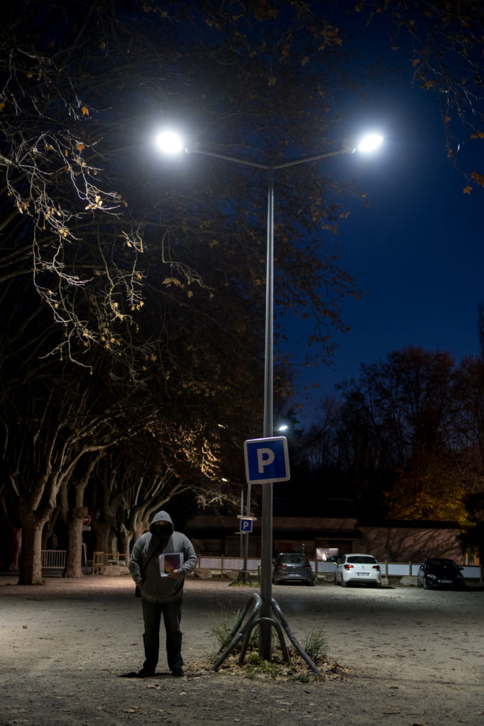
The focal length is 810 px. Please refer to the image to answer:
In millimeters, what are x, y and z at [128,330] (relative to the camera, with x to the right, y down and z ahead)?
(-2389, -677, 17031)

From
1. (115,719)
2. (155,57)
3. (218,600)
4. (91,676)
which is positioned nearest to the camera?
(115,719)

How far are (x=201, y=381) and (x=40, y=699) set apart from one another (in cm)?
1276

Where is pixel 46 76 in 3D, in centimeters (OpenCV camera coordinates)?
(-266, -390, 1104)

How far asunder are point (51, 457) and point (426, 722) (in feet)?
82.6

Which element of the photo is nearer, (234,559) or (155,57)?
(155,57)

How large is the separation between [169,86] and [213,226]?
313 cm

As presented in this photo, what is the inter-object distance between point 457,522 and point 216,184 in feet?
146

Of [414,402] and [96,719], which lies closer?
[96,719]

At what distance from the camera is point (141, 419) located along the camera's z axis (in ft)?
93.7

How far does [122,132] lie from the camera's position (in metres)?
13.8

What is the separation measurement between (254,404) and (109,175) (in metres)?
10.5

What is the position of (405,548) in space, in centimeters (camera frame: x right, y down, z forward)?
(1167, 1324, 5791)

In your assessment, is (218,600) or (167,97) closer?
(167,97)

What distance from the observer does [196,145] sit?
13273 millimetres

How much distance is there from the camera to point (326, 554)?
58.9 m

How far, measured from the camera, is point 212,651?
11.8 metres

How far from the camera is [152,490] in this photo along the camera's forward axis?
49250 mm

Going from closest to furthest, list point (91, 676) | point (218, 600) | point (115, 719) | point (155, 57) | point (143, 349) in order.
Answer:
point (115, 719), point (91, 676), point (155, 57), point (143, 349), point (218, 600)

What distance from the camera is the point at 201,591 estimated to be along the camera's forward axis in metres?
30.4

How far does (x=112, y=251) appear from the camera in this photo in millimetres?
15336

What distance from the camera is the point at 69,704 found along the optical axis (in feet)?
26.3

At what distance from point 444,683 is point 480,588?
100 ft
